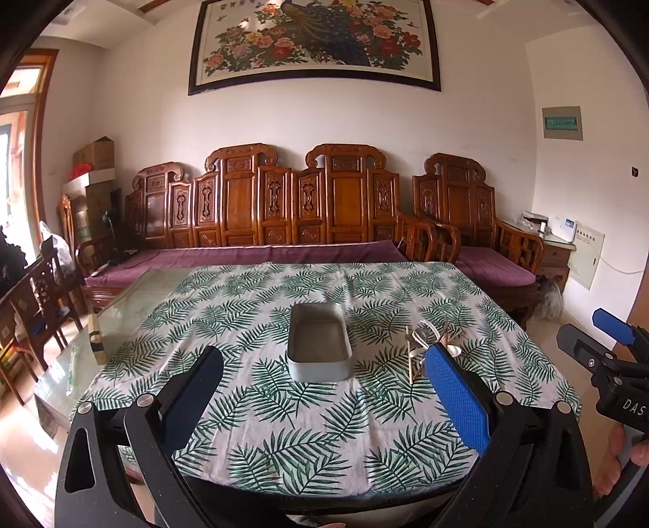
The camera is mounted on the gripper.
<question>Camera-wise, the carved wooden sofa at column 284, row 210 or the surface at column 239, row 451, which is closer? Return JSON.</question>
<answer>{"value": "surface at column 239, row 451"}</answer>
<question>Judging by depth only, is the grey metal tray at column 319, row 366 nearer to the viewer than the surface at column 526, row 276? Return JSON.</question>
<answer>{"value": true}</answer>
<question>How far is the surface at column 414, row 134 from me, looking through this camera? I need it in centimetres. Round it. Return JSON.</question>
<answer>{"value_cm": 143}</answer>
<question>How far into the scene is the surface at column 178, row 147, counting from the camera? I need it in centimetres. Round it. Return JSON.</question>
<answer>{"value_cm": 142}</answer>
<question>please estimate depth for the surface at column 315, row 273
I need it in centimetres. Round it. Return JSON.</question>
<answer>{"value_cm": 89}</answer>
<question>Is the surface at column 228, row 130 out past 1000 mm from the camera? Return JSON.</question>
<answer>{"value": true}</answer>
